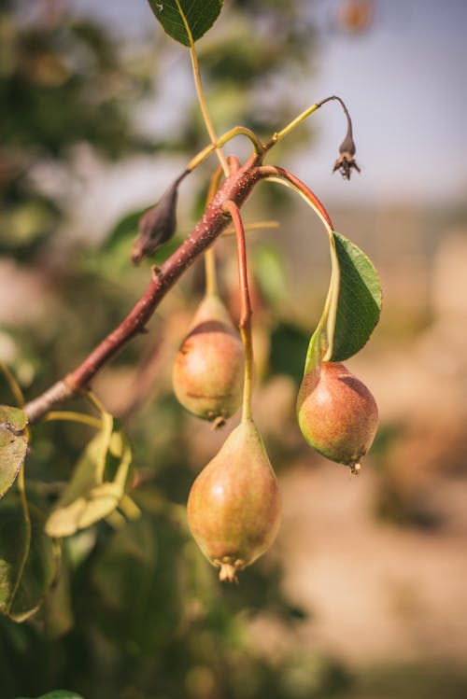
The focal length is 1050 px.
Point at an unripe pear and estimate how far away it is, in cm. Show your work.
Position in the image: (234, 502)
Edge pixels: (225, 579), (246, 420)
Apparent size = sqrt((246 - 225)^2 + (579 - 420)^2) = 160 px
Actual size: about 4.2 cm
Distance from the camera = focal length * actual size / apparent size = 1050 * 4.2 / 160 = 27.6 cm
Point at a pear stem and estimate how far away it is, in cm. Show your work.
Position in the image: (245, 310)
Edge pixels: (233, 202), (250, 418)
Apparent size = sqrt((250 - 233)^2 + (418 - 202)^2) = 217 px
Actual size: about 5.9 cm
Distance from the camera = focal length * actual size / apparent size = 1050 * 5.9 / 217 = 28.5 cm
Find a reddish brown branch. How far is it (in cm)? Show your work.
Position in the image: (155, 287)
Edge pixels: (32, 422), (260, 157)
Apparent size = sqrt((260 - 32)^2 + (422 - 157)^2) = 350 px
Actual size: about 10.1 cm
Distance from the camera = focal length * actual size / apparent size = 1050 * 10.1 / 350 = 30.3 cm
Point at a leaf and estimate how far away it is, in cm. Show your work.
Position in the image: (347, 306)
Edge pixels: (332, 360), (360, 250)
Apparent size = sqrt((360 - 332)^2 + (360 - 250)^2) = 114 px
Actual size: about 3.0 cm
Distance from the camera = focal length * actual size / apparent size = 1050 * 3.0 / 114 = 27.6 cm
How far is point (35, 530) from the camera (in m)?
0.324
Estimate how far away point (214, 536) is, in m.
0.276
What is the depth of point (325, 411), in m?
0.279
